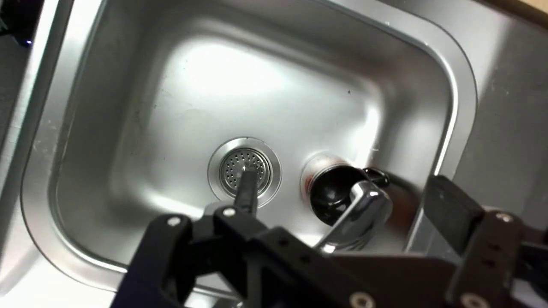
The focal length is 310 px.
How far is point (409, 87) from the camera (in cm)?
47.3
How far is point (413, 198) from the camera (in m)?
0.426
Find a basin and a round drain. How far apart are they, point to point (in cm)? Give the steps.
Basin: at (200, 84), depth ~ 49.4 cm
Round drain: at (244, 153), depth ~ 52.1 cm
Offset across the image ~ 12.7 cm
Depth offset = 52.1 - 49.4 = 2.7 cm
Distance = sqrt(offset across the image**2 + depth offset**2) = sqrt(12.7**2 + 2.7**2) = 13.0 cm
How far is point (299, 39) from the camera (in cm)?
48.2
